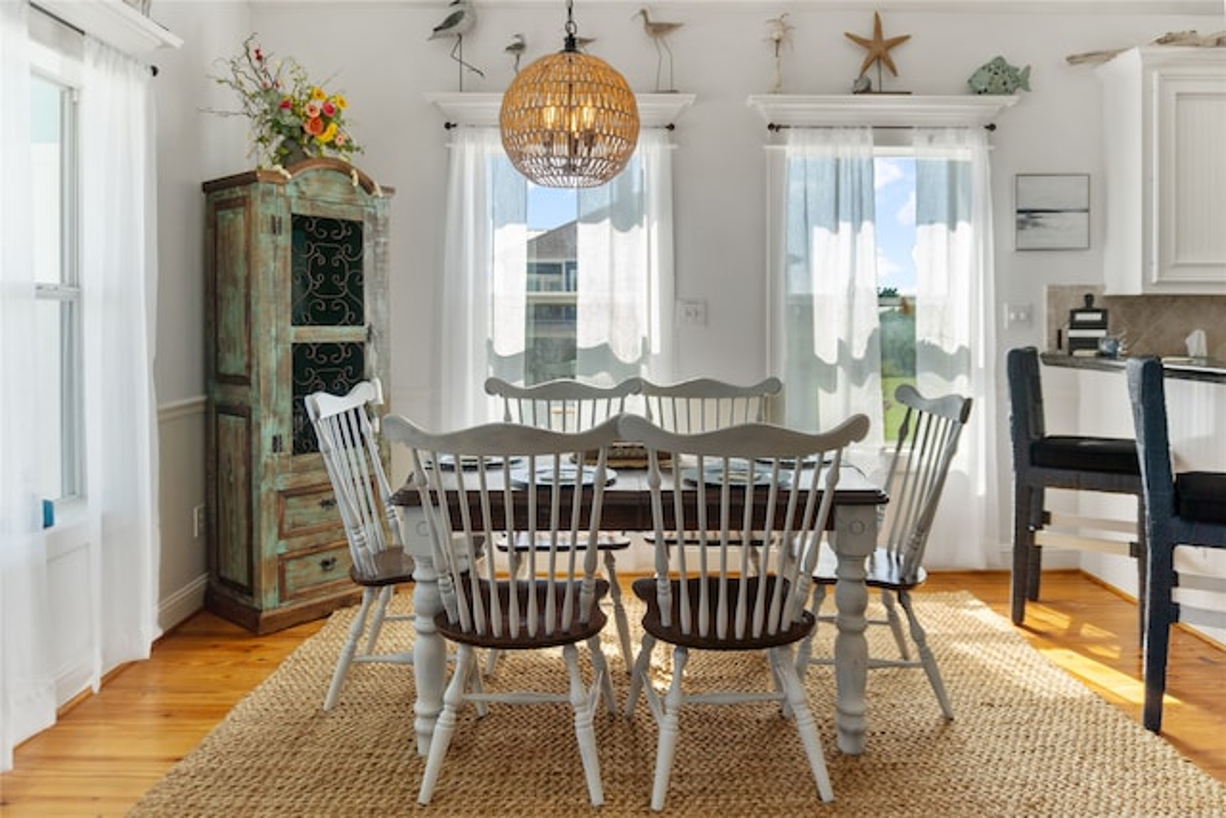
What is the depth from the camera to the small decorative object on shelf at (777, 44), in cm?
465.2
